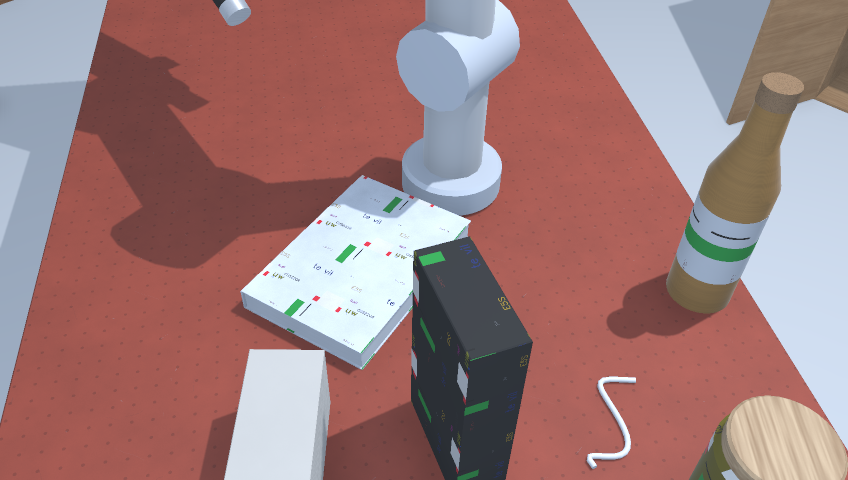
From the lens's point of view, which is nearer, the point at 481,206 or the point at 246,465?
the point at 246,465

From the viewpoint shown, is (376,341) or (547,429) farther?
(376,341)

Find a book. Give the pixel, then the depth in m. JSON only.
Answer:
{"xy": [352, 270], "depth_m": 0.707}

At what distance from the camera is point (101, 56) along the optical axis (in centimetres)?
100.0

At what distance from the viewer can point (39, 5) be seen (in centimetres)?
250.8

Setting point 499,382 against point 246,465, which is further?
point 246,465

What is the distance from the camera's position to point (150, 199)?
0.806 meters

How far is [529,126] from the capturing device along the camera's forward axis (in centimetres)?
91.2

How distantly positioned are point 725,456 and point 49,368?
537 millimetres

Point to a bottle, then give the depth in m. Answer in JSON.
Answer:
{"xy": [734, 202], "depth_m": 0.618}

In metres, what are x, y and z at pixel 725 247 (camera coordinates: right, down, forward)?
(0.257, 0.006, 0.651)

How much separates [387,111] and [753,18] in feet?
6.795

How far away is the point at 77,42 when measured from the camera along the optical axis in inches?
92.57

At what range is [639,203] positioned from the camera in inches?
32.21

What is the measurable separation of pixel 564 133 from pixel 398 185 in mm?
218

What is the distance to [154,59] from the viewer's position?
998mm

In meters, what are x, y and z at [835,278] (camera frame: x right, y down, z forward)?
(0.923, 0.086, 1.714)

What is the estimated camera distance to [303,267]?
709 mm

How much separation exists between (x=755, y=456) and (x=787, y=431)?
0.031 metres
